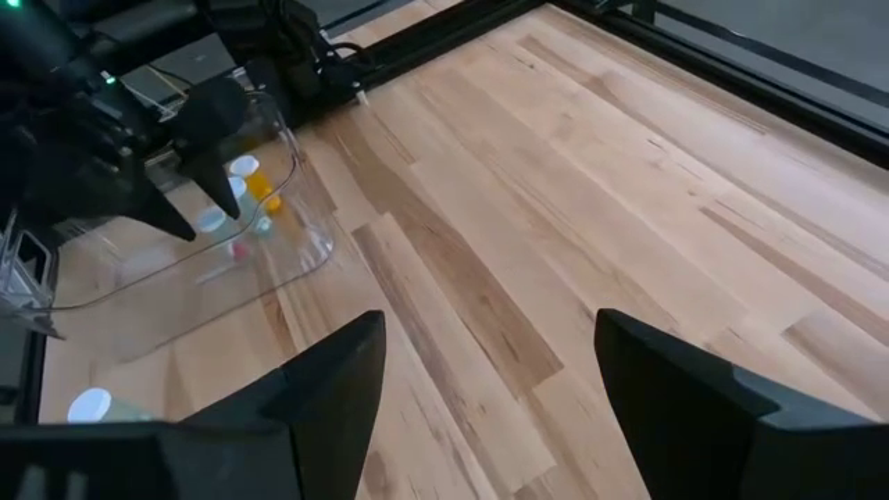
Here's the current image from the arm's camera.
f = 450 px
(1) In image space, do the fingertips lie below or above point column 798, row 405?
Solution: above
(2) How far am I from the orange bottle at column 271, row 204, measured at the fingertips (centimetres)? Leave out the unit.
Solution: 43.7
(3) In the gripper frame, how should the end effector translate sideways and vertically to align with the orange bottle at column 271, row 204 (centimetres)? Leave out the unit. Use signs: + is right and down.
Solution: -21.0, 7.0
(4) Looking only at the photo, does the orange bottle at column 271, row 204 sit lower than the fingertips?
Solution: no
